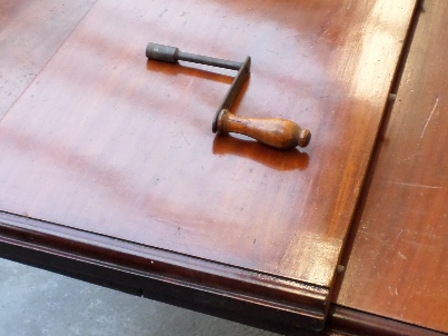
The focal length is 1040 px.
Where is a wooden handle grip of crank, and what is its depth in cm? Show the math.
Position in the image: (266, 130)
Edges: (218, 121), (309, 139)
Apparent span = √((309 − 218)² + (139 − 121)²) = 93 px
True span ≈ 11.5 cm
Distance from the camera = focal length × true span ÷ apparent span = 1040 × 11.5 ÷ 93 = 128.6 cm
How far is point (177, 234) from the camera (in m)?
1.23
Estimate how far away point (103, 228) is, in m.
1.24
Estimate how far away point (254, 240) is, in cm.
121.6
